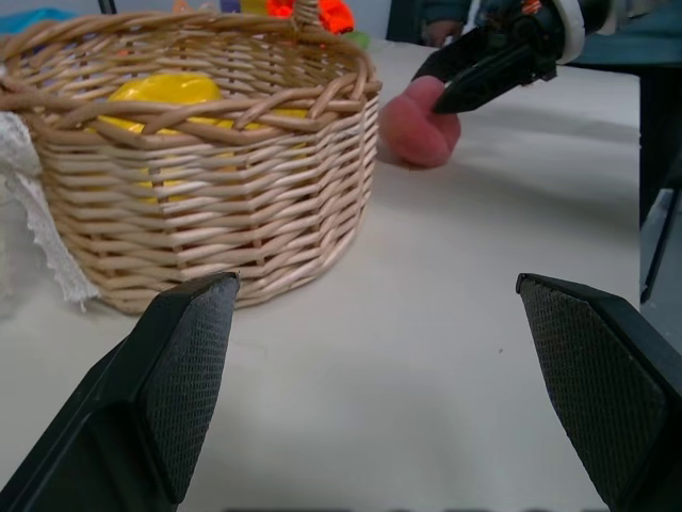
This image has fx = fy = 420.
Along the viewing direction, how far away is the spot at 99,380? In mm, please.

60 mm

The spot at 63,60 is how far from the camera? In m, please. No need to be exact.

0.24 m

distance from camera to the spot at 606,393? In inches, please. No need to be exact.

3 in

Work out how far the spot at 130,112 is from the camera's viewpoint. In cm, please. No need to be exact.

14 cm

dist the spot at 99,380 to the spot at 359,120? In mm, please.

165 mm

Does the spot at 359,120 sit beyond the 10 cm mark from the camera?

Yes

